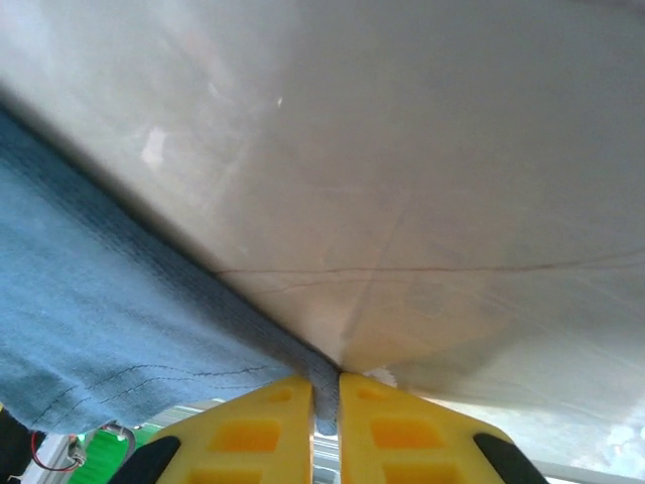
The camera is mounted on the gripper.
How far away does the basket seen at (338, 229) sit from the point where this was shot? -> I don't see any basket in this image.
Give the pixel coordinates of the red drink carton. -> I don't see a red drink carton.
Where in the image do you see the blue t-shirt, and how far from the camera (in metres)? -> (102, 334), 0.098 metres
